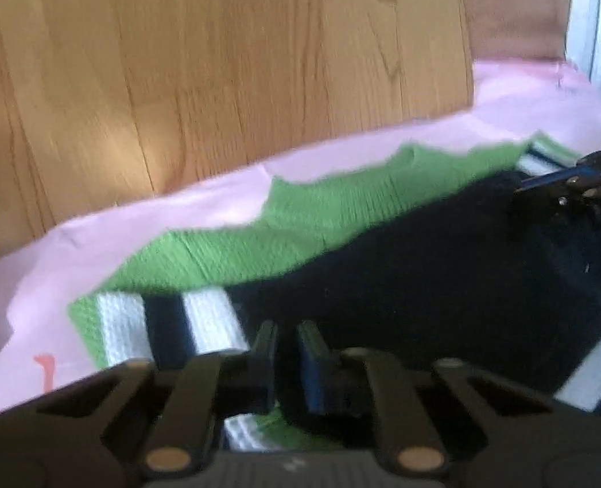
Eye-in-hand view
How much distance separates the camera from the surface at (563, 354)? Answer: 16.4 centimetres.
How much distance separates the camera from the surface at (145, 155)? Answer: 33.8 centimetres.
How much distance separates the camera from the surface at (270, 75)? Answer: 36.2 centimetres.
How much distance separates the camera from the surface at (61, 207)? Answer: 31.6 centimetres.
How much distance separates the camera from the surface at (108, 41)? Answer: 27.9 centimetres.
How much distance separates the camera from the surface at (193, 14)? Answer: 30.2 centimetres.
